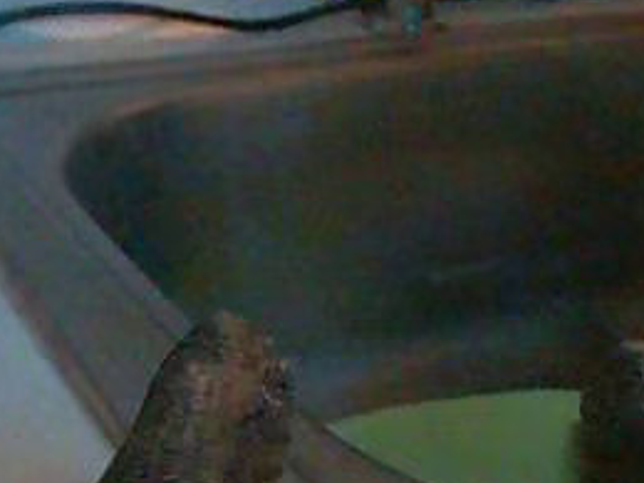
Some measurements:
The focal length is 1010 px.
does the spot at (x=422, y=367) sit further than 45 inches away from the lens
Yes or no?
No

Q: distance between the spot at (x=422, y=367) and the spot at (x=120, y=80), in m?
0.211 meters

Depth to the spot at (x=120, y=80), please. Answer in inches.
17.3 inches

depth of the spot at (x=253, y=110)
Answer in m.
0.455 meters

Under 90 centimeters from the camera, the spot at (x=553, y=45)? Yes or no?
Yes

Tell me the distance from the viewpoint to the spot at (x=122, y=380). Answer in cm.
21.9 centimeters

